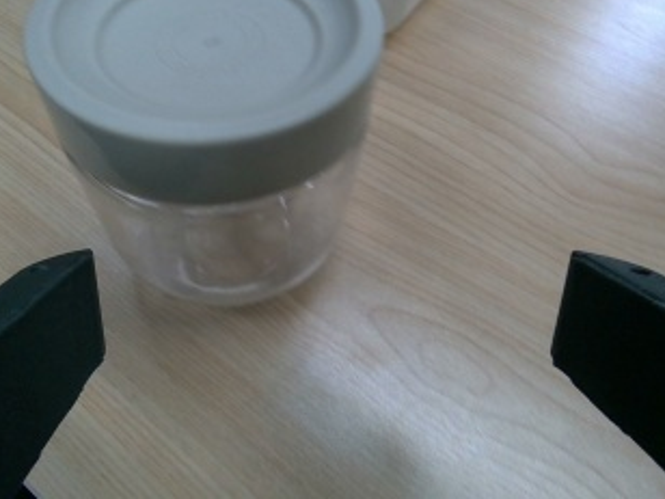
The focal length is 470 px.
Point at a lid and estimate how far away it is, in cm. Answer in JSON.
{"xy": [204, 76], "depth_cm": 10.3}
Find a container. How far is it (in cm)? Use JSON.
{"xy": [398, 3], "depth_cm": 21.9}
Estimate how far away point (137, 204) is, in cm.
10.1
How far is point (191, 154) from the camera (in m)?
0.086
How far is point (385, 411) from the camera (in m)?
0.144
